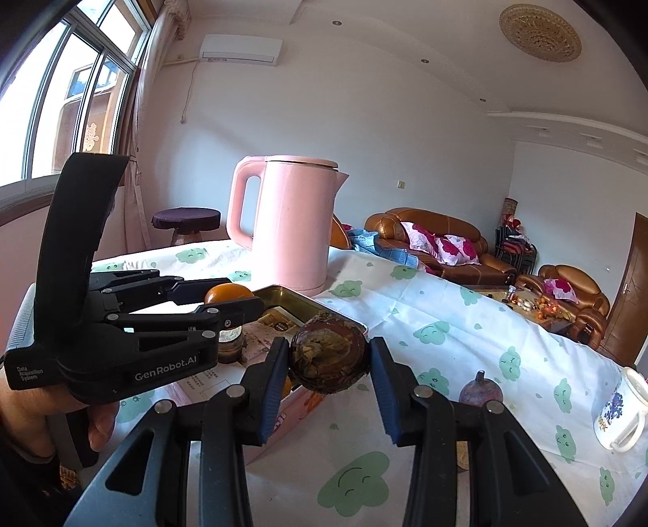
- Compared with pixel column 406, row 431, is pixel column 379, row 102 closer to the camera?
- No
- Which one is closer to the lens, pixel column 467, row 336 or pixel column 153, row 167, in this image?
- Pixel column 467, row 336
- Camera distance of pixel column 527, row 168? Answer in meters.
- 3.06 metres
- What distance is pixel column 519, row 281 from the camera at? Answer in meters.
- 2.64 metres
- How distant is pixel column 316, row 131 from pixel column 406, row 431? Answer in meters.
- 2.71 metres
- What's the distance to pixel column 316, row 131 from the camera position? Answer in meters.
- 2.26 metres
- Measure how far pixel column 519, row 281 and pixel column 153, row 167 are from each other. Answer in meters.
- 4.55 metres
